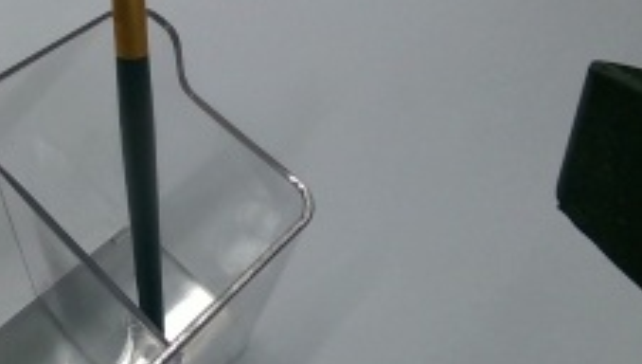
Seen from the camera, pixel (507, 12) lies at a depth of 12.9 inches.
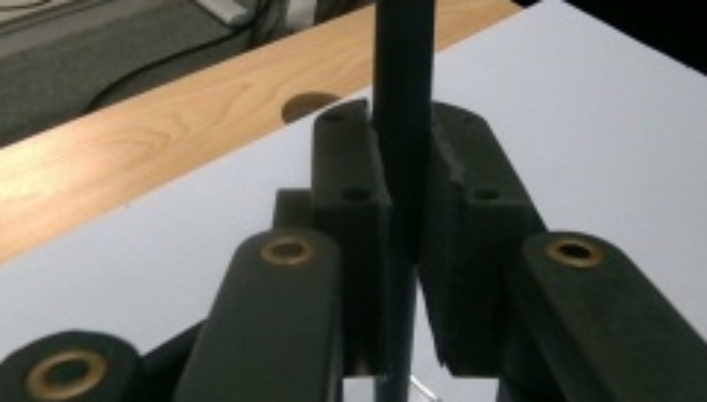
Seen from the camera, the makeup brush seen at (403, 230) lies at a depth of 4.2 inches.
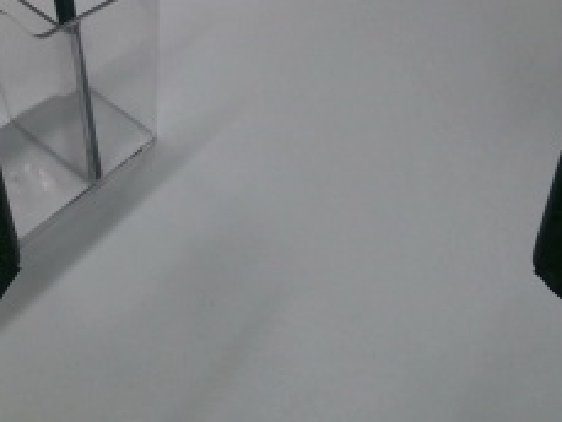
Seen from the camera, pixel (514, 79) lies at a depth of 13.2 inches.
